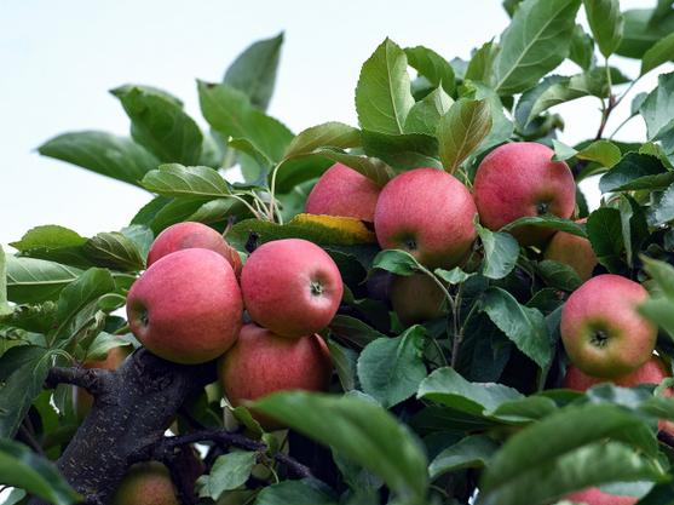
1. how long the green leaf located at column 356, row 435 in real life
(A) 3.1 in (B) 1.5 in (C) 6.3 in
A
2. Which is nearest the camera out of the green leaf located at column 356, row 435 and the ripe red apple located at column 186, row 306?
(A) the green leaf (B) the ripe red apple
A
3. How wide is the ripe red apple located at column 186, row 306, for grasping purposes?
(A) 2.9 in (B) 6.3 in
A
